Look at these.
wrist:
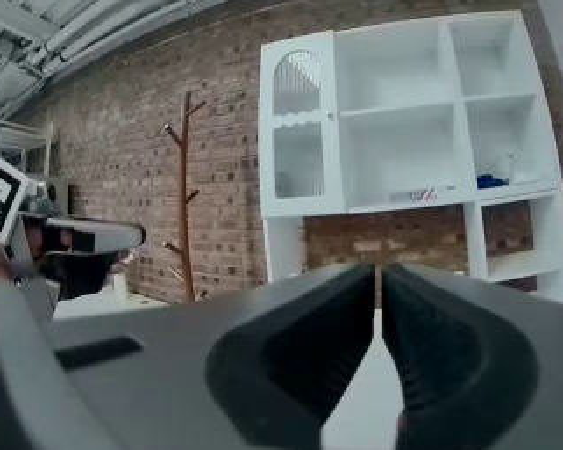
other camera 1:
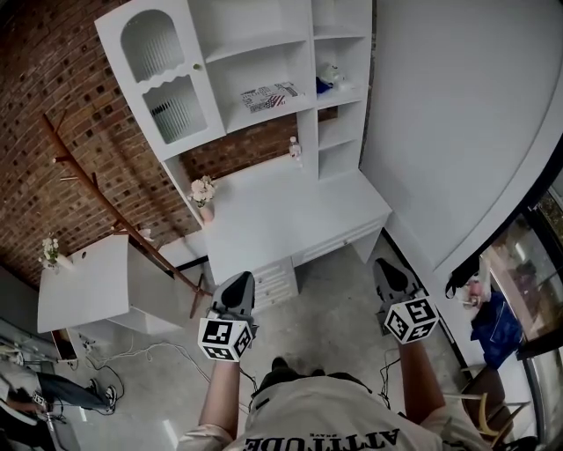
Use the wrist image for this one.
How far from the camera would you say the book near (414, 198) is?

Roughly 31.1 inches from the viewpoint.

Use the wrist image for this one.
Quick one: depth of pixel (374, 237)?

It's about 44.0 inches away.

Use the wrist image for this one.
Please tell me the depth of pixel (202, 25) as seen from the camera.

About 58.7 inches.

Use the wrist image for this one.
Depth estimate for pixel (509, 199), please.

Pixel (509, 199) sits about 23.7 inches away.

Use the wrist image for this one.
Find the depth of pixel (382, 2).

37.0 inches, roughly.

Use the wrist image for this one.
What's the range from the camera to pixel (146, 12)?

61.1 inches.

